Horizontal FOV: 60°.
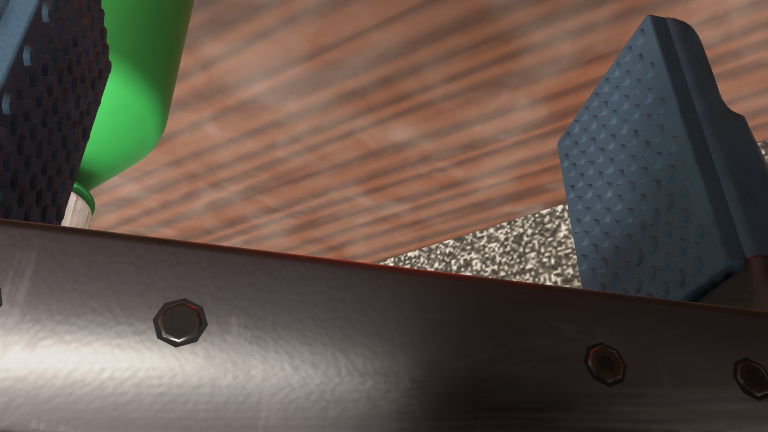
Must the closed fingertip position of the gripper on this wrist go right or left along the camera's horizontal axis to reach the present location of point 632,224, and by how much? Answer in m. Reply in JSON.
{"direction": "right", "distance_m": 0.046}

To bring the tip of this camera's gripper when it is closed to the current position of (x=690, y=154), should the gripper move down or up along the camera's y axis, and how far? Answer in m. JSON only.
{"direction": "down", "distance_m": 0.023}

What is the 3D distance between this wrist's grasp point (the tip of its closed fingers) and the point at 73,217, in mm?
101

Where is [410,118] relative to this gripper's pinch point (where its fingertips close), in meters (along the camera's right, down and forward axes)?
(0.018, -0.021, 0.245)

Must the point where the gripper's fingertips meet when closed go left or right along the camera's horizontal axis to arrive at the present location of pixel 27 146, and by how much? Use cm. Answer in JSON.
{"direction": "left", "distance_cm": 4.4}

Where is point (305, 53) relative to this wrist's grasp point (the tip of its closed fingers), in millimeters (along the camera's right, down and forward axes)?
(-35, -47, 204)

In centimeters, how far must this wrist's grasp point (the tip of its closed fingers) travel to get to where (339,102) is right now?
23.6

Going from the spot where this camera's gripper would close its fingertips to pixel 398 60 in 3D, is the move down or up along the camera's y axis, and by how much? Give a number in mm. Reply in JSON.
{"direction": "up", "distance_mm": 45}

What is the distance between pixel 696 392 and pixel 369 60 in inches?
11.20

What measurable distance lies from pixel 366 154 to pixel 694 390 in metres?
0.334

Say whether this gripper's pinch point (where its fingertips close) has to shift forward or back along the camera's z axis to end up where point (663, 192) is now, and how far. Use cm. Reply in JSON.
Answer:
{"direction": "back", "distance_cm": 1.8}

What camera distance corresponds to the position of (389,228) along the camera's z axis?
0.465 m

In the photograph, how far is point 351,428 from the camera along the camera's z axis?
0.061 m

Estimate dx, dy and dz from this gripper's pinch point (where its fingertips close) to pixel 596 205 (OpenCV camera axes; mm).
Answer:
(44, 31, 1)

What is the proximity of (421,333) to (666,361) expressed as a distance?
2.7 cm

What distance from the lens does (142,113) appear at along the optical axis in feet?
0.657

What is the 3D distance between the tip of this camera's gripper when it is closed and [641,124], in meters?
0.052

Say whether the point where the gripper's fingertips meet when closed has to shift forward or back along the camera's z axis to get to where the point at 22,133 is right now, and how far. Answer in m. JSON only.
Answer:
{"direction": "back", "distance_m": 0.038}

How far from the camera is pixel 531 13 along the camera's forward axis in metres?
0.313

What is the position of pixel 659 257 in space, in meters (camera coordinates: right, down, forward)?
(0.044, 0.007, 0.106)
